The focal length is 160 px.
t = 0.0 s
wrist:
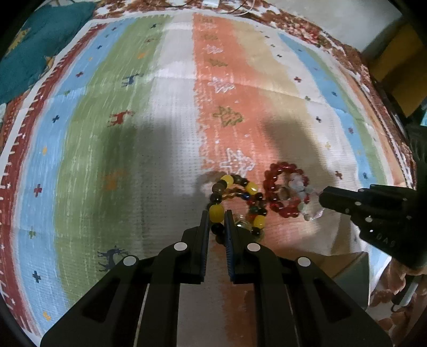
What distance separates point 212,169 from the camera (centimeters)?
17.8

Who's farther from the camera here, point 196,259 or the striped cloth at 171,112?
striped cloth at 171,112

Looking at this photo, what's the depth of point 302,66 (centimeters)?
33.9

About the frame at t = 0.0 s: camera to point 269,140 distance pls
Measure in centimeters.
21.2

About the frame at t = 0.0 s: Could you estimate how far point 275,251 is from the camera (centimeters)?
16.5

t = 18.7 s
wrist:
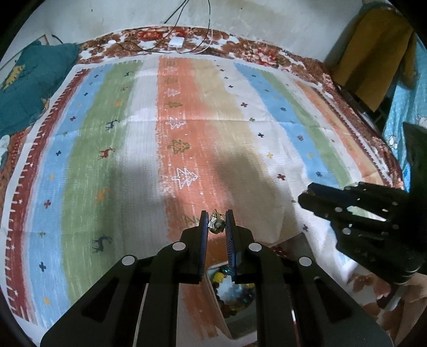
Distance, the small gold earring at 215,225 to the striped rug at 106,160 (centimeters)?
24.1

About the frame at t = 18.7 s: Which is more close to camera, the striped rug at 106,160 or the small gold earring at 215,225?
small gold earring

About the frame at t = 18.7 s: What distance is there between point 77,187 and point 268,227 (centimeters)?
33.4

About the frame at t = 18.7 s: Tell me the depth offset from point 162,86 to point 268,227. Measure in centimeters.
-13.9

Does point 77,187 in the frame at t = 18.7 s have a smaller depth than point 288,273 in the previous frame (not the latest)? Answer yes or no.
No

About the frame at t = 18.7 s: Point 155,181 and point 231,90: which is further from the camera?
point 231,90

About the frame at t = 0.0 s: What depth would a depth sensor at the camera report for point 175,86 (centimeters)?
20.8

